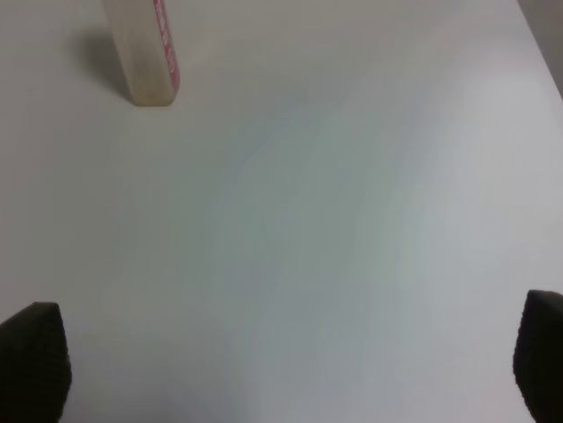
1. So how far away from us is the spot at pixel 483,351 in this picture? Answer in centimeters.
34.7 centimeters
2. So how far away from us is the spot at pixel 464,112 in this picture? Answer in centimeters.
49.0 centimeters
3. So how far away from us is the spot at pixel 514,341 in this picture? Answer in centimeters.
35.1 centimeters
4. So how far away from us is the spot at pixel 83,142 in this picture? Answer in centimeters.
46.6 centimeters
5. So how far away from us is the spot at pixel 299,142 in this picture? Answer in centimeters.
46.7 centimeters
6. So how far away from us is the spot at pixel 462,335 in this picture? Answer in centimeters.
35.3 centimeters
